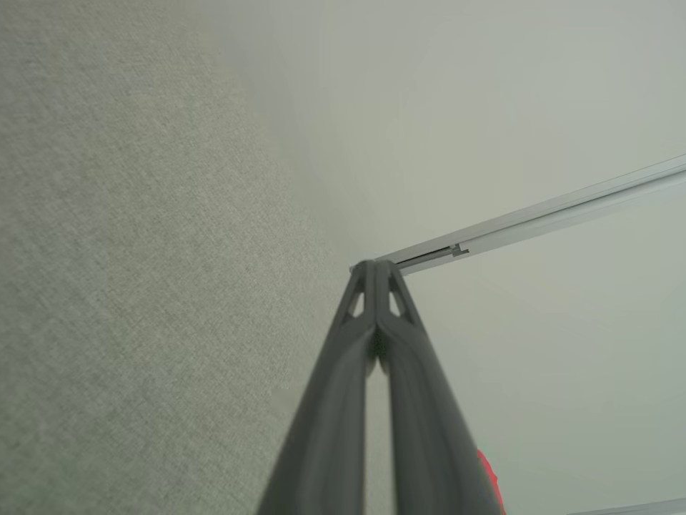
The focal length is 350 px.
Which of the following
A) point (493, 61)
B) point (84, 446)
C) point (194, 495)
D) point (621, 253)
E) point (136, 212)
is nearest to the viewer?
point (84, 446)

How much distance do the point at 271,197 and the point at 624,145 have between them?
0.556 meters

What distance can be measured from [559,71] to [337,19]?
0.351 metres

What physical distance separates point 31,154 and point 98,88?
6.7cm

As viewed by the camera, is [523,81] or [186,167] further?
[523,81]

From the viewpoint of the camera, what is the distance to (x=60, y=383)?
0.151 meters

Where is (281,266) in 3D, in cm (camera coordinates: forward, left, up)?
(31.7, 5.3, -0.7)

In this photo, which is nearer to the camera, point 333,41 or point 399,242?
point 333,41

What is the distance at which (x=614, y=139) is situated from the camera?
0.502 meters

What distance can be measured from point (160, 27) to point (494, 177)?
55.5cm

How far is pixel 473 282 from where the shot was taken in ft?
2.465

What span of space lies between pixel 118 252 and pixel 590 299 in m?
0.739

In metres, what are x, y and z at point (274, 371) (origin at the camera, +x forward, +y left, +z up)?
(0.261, 0.048, -0.082)

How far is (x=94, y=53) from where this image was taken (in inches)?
8.53

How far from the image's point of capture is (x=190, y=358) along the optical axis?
0.673ft

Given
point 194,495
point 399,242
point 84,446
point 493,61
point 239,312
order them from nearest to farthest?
point 84,446 → point 194,495 → point 239,312 → point 493,61 → point 399,242

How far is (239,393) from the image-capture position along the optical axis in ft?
0.747

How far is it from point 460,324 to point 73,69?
0.752m

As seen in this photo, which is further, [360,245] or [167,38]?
[360,245]

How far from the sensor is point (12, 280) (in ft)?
0.484

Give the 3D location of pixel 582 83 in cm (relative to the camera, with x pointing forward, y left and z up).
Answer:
(48.1, -36.4, 26.7)

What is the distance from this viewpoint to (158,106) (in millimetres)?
249

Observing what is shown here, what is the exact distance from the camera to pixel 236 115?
0.345 meters
